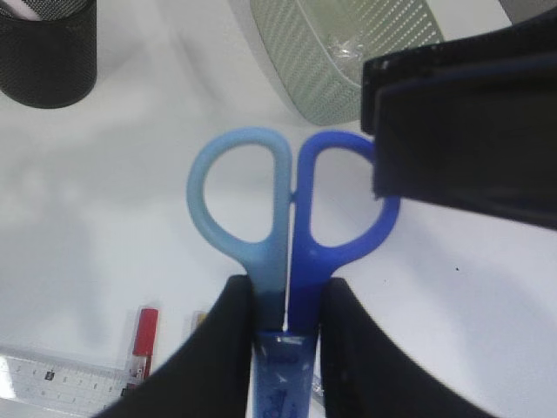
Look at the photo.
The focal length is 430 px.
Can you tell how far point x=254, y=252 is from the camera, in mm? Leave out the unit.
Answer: 106
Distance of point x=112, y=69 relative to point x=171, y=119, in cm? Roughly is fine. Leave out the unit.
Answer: 7
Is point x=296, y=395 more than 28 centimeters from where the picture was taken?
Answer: No
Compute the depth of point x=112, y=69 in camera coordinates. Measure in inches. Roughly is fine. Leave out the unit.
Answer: 15
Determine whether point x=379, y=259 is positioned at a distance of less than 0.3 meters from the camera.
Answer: No
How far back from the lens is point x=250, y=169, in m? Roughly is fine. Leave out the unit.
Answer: 0.39
